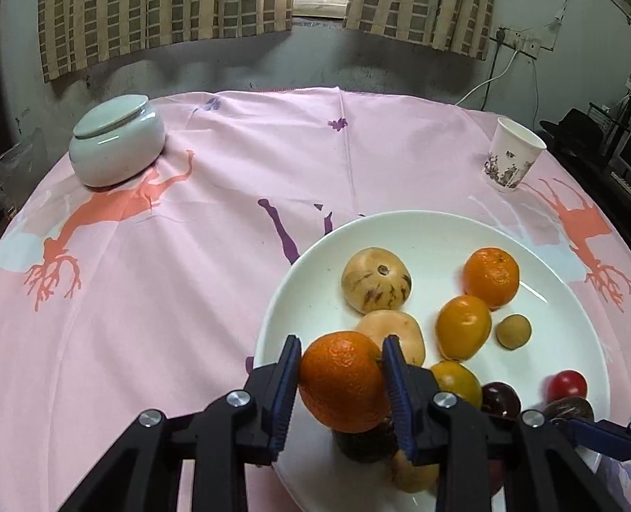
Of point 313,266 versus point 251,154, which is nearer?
point 313,266

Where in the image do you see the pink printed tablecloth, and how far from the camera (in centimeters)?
[193, 259], 22.7 centimeters

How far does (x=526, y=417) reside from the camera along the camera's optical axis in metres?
0.06

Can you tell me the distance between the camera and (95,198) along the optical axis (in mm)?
287

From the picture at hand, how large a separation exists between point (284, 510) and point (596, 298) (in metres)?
0.34

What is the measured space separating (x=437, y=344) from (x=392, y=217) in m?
0.10

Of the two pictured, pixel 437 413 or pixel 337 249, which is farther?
pixel 337 249

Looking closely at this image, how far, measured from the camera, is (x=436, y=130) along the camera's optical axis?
414 mm

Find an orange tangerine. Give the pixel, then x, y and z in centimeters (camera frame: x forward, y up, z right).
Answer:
[492, 276], at (18.5, -1.4, 12.4)

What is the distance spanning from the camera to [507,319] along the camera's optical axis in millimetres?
177

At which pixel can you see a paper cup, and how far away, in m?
[513, 154], 0.286 m

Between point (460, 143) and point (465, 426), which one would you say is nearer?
point (465, 426)

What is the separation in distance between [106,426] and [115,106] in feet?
1.11

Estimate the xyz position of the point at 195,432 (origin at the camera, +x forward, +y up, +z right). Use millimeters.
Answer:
(71, -50, -36)

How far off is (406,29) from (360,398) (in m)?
0.90

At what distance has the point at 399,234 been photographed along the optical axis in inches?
8.94

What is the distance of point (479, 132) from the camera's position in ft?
1.42

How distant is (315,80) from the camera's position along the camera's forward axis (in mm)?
876

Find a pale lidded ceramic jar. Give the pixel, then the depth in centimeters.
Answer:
(115, 140), 26.7 centimeters

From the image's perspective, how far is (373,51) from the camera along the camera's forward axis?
31.60 inches

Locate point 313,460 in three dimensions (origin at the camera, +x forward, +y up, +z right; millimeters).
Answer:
(126, -103, -3)

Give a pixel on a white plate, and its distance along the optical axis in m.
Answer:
[438,235], 0.231 m
